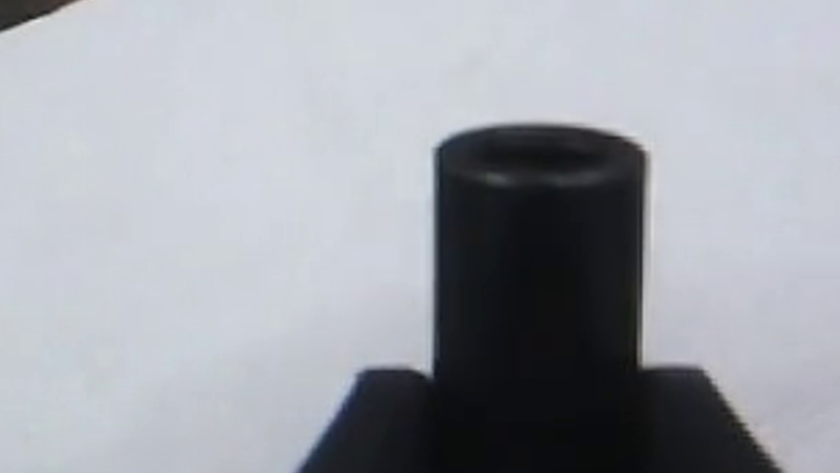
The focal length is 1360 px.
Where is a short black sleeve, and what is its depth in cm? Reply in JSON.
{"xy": [538, 296], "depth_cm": 10.4}
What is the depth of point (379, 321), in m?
0.426
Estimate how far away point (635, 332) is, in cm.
11.1
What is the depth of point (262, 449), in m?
0.397
